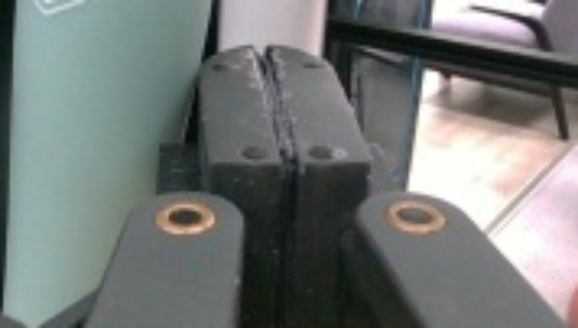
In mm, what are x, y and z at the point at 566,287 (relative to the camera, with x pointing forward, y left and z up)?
(2029, -741, -326)

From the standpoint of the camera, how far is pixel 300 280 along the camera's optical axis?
0.087 meters

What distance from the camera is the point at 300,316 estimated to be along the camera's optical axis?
0.088 meters

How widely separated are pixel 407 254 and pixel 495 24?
10.543 feet

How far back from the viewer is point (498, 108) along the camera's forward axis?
3.445 meters

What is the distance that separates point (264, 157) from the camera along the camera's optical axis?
8.5 centimetres

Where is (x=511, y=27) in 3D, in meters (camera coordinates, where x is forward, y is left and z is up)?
(3.103, -0.952, 0.594)

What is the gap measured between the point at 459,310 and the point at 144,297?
2.8 centimetres

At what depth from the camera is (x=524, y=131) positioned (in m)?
3.177

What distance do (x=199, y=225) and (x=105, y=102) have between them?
0.135ft

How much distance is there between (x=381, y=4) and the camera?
1942 millimetres

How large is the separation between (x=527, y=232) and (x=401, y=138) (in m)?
0.499

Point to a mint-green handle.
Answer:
(112, 4)

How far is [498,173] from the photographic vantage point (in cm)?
270.7

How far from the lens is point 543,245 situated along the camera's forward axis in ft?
7.323
